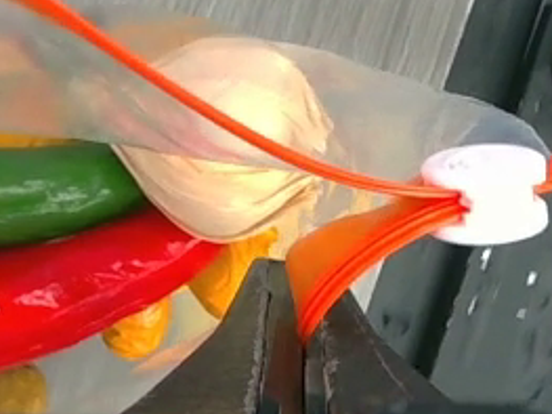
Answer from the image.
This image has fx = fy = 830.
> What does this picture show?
It shows a close-up of dark gripper fingers at the orange zip of a clear bag holding colorful items that look like vegetables.
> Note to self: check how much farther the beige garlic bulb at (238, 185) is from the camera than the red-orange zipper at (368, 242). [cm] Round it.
6 centimeters
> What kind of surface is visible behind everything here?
There is a gray, streaky surface that looks like wood grain, with a dark, scuffed area along the right side.
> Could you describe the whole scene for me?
A clear bag with a bright orange zip closure and a white slider stretches across the view. Inside it are a pale bulb that looks like garlic, a shiny green item and a shiny red item that look like peppers, and some yellow pieces. Dark gripper fingers come up from the bottom edge, right by the orange strip.
